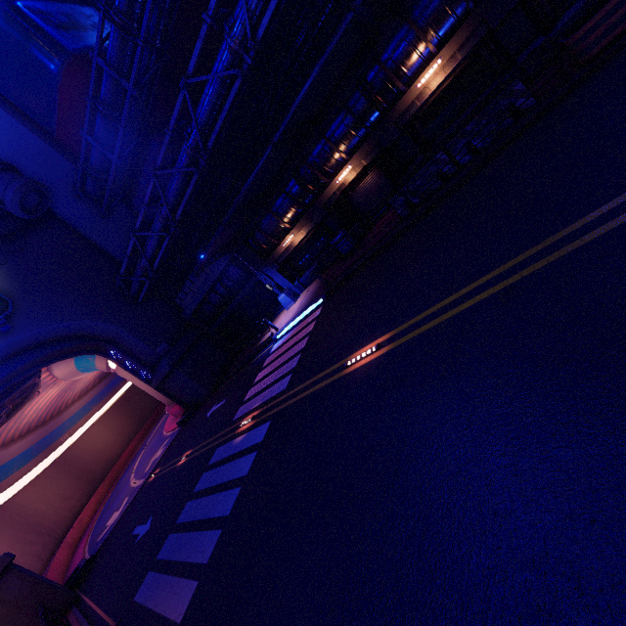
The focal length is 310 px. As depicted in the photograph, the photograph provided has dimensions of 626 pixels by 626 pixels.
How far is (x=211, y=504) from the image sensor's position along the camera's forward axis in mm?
9648

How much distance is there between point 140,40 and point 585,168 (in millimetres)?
20496

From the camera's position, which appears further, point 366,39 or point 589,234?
point 366,39

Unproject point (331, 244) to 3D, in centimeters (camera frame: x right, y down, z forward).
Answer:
(107, -408, 1853)

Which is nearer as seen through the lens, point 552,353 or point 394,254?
point 552,353

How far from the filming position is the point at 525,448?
3.43 meters

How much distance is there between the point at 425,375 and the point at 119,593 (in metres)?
13.6

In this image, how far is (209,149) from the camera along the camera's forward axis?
49.4ft

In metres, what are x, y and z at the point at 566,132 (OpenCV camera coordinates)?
(5.85, -4.16, 7.21)

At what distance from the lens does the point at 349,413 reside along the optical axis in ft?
22.2

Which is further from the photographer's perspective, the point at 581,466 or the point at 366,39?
the point at 366,39

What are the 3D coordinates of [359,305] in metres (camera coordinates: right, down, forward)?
(1.60, -0.25, 10.75)

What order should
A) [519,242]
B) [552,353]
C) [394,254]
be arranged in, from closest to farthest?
[552,353]
[519,242]
[394,254]

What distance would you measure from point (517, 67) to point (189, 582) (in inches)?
631

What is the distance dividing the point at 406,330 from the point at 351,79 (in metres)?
11.4

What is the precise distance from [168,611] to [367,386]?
7135mm

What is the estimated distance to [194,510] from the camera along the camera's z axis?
10555 millimetres

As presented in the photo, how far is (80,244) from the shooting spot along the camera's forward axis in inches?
961

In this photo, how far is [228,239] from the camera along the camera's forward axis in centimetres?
1802

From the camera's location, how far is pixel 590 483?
2.80 m

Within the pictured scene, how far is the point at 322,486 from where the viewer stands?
5852mm

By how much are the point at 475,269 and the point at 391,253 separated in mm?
5321

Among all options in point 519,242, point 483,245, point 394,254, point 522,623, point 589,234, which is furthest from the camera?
point 394,254
